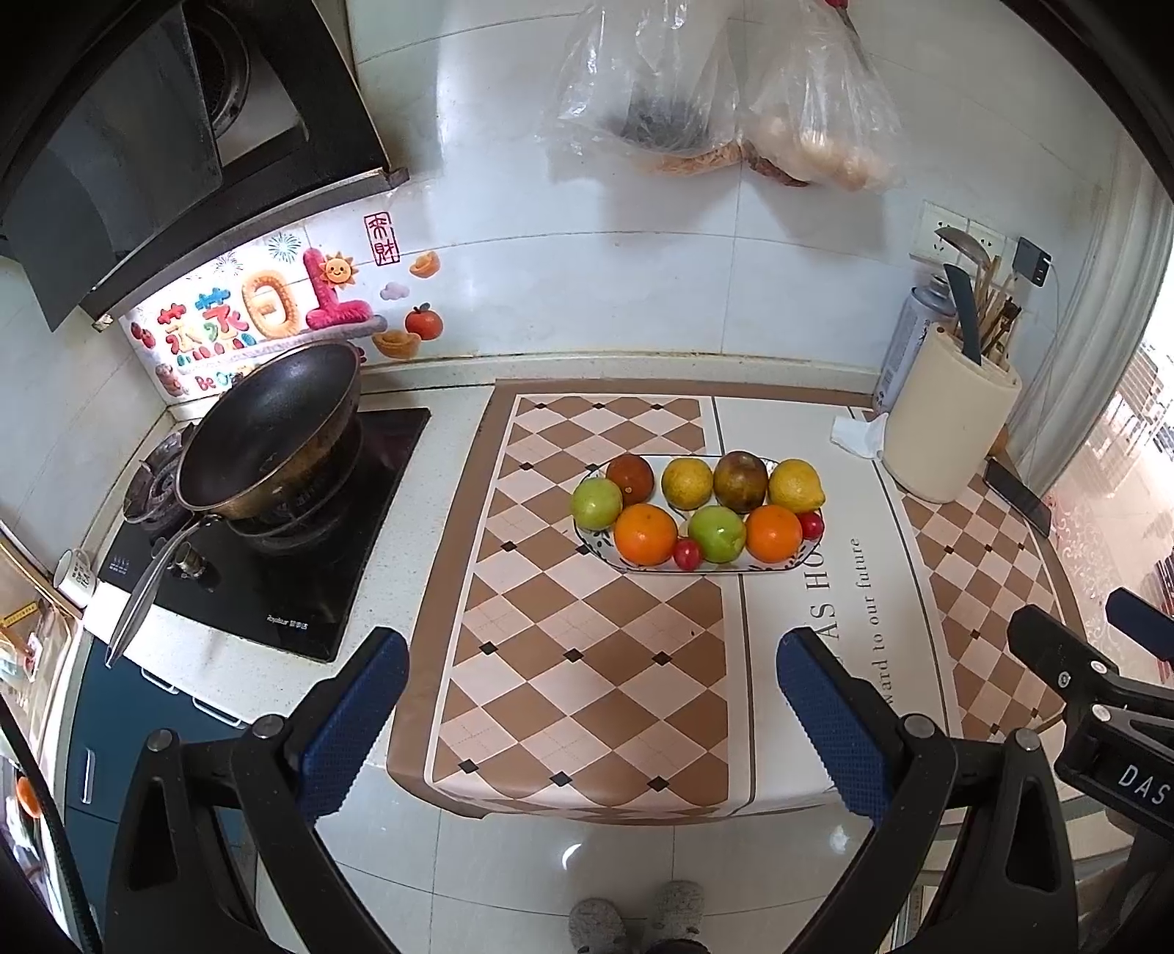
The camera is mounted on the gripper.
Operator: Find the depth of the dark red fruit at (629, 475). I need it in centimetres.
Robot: 47.5cm
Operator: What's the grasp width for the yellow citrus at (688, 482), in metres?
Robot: 0.055m
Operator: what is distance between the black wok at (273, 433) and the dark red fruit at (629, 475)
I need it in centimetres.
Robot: 52.3cm
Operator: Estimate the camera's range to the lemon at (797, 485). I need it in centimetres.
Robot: 43.9cm
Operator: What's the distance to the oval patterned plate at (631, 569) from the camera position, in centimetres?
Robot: 45.1cm
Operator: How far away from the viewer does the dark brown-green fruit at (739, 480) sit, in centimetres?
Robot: 45.7cm
